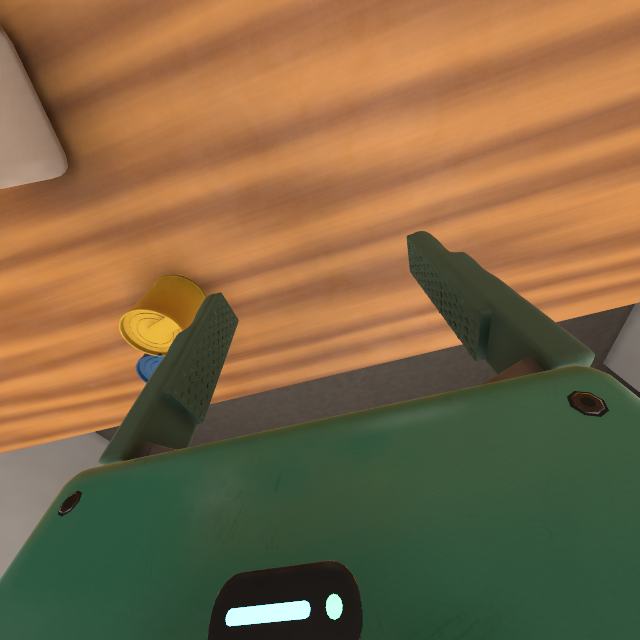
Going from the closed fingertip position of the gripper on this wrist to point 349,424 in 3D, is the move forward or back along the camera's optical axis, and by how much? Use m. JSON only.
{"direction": "back", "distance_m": 0.098}

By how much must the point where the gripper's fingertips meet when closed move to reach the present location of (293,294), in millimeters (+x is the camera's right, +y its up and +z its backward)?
(-25, 5, -122)

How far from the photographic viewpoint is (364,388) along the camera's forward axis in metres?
1.56

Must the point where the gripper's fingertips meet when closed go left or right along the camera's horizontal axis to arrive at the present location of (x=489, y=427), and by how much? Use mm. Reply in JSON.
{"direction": "right", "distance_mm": 29}

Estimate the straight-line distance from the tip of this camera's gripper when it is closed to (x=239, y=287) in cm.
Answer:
13.9

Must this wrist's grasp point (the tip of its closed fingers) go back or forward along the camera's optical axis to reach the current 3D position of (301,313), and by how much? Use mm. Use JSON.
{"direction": "forward", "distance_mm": 137}

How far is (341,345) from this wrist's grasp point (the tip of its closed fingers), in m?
0.18

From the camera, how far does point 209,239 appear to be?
228mm

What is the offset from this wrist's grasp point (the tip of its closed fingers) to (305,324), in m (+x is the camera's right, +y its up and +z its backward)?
(-0.014, -0.027, -0.146)

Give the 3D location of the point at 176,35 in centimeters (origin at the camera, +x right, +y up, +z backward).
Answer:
(-8.7, 17.2, -15.4)

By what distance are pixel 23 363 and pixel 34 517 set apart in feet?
5.95

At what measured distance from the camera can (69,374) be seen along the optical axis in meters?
0.32

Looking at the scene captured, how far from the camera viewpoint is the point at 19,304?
259mm

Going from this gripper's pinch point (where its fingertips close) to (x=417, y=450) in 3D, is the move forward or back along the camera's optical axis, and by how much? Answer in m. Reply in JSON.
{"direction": "back", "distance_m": 0.105}

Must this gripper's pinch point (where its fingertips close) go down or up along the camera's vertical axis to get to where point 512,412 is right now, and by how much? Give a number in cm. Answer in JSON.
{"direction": "down", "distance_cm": 3.6}

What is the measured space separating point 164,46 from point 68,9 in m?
0.05

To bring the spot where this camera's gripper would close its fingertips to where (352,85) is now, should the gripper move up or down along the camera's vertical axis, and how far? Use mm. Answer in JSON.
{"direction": "up", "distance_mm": 136}

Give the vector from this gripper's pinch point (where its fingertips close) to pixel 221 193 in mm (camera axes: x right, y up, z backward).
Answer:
(-77, 81, -62)

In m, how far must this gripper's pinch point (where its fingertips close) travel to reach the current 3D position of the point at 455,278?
0.07

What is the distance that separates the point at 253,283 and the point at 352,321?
0.381ft
